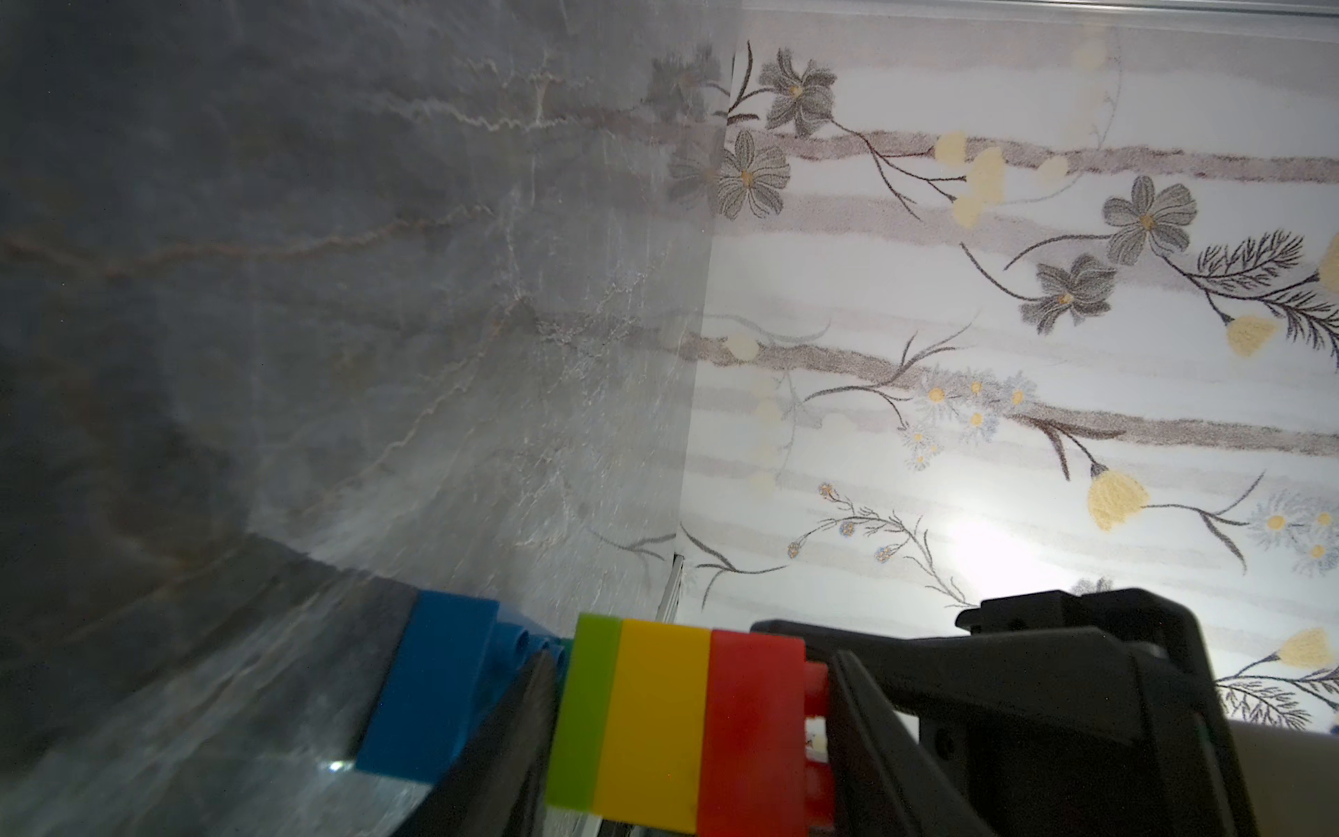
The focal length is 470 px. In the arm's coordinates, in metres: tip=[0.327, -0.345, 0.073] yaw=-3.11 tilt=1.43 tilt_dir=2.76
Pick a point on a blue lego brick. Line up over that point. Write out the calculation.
Blue lego brick: at (467, 643)
Spot straight below the gripper: (485, 643)
Error right in the picture ≈ -0.001 m
Error up in the picture ≈ -0.001 m
Picture right, in the arm's axes = (cos(yaw), sin(yaw)) = (cos(-3.11), sin(-3.11)) = (-1.000, -0.032)
Picture up, in the arm's axes = (-sin(yaw), cos(yaw)) = (0.032, -1.000)
Move = error right * picture right + error up * picture up = -0.001 * (-1.000, -0.032) + (-0.001) * (0.032, -1.000) = (0.001, 0.001) m
Goal = tip + move = (0.327, -0.345) + (0.001, 0.001) = (0.328, -0.344) m
Distance to move = sqrt(0.001^2 + 0.001^2) = 0.001 m
Lined up already (within 0.02 m)? 0.001 < 0.02, so yes
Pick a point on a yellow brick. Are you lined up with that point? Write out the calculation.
Yellow brick: at (657, 702)
Spot straight below the gripper: (485, 643)
Error right in the picture ≈ -0.005 m (measured parallel to the ground, though from here the point appears right of the landing spot)
Error up in the picture ≈ 0.004 m
Picture right, in the arm's axes = (cos(yaw), sin(yaw)) = (cos(-3.11), sin(-3.11)) = (-1.000, -0.032)
Picture up, in the arm's axes = (-sin(yaw), cos(yaw)) = (0.032, -1.000)
Move = error right * picture right + error up * picture up = -0.005 * (-1.000, -0.032) + 0.004 * (0.032, -1.000) = (0.005, -0.004) m
Goal = tip + move = (0.327, -0.345) + (0.005, -0.004) = (0.332, -0.349) m
Distance to move = sqrt(0.005^2 + (-0.004)^2) = 0.006 m
Lined up (within 0.02 m)? 0.006 < 0.02, so yes
